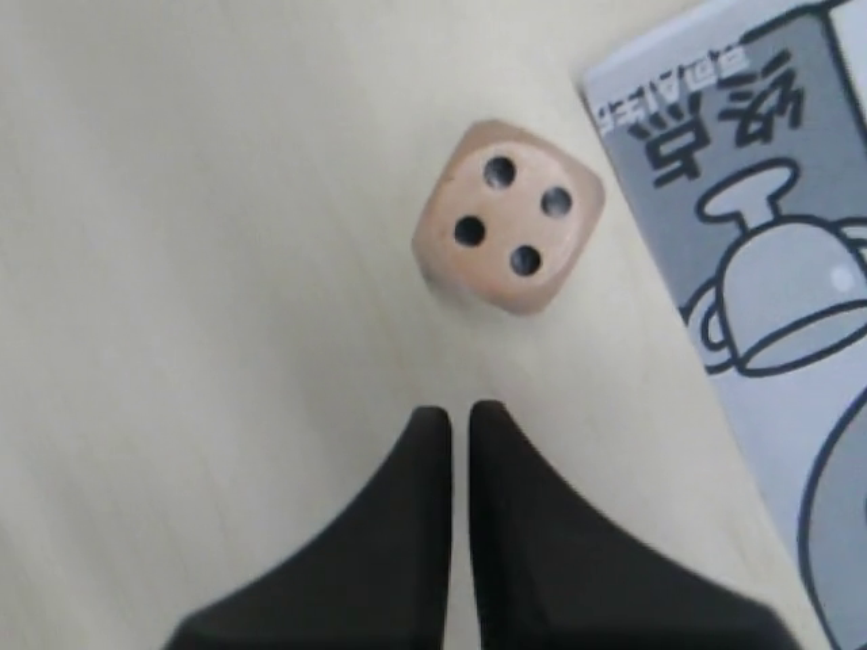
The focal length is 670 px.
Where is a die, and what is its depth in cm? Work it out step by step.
Location: (512, 209)
Opposite edges: (469, 292), (548, 142)
Apparent span = sqrt((548 - 469)^2 + (292 - 142)^2) = 170 px
Actual span ≈ 3.0 cm
Depth = focal length * actual span / apparent span = 670 * 3.0 / 170 = 11.8 cm
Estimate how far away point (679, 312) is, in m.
0.147
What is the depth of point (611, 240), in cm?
14.6
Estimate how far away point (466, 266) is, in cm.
12.1
